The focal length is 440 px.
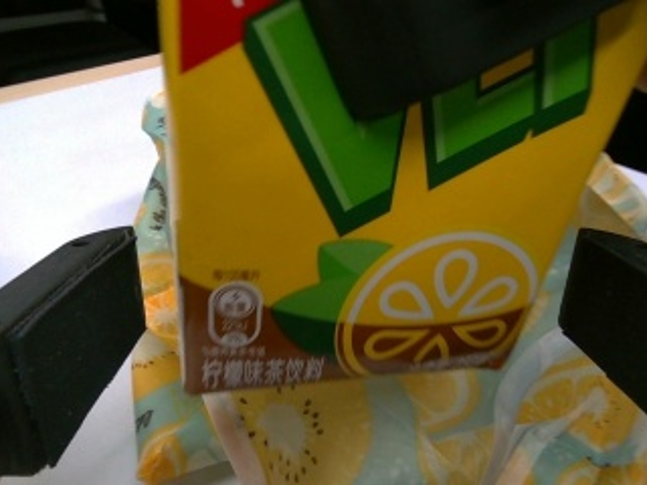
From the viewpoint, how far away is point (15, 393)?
61mm

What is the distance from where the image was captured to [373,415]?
0.337ft

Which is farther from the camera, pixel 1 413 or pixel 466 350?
pixel 466 350

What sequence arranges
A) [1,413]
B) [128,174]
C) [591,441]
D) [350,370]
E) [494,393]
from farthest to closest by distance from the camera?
1. [128,174]
2. [591,441]
3. [494,393]
4. [350,370]
5. [1,413]

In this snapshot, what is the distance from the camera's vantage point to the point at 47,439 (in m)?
0.066

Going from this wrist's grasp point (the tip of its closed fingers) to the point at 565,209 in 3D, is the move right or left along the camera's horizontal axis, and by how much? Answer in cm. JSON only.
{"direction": "right", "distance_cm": 2.8}

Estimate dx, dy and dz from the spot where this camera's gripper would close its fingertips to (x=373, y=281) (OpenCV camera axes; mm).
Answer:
(-2, 4, -40)

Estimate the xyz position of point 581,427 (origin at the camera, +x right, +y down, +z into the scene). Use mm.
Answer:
(101, 73, 171)

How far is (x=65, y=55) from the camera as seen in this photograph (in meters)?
1.044

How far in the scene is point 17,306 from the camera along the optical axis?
0.066 metres

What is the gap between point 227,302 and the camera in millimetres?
60

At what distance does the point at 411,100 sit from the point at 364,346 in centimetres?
4.8

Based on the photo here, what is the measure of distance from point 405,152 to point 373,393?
6.6 centimetres

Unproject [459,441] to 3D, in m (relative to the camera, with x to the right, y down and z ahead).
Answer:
(0.033, 0.048, 0.105)

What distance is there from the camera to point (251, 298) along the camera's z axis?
6.0cm

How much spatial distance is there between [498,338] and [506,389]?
5.0cm

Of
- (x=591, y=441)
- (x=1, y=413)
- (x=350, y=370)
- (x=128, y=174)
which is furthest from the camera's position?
(x=128, y=174)

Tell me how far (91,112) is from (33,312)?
0.356 metres

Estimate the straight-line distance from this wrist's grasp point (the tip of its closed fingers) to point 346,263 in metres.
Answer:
0.046

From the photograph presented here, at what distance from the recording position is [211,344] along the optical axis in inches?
2.67

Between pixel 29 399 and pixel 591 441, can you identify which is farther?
pixel 591 441

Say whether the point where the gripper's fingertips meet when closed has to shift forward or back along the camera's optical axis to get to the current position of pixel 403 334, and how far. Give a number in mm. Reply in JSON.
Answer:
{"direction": "back", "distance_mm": 32}

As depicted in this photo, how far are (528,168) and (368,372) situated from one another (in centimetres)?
4.6

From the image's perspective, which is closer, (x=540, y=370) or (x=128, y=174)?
(x=540, y=370)

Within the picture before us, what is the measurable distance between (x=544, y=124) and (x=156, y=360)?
0.157m

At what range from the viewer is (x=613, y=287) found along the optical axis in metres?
0.093

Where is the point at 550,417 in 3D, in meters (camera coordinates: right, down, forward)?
(0.087, 0.067, 0.166)
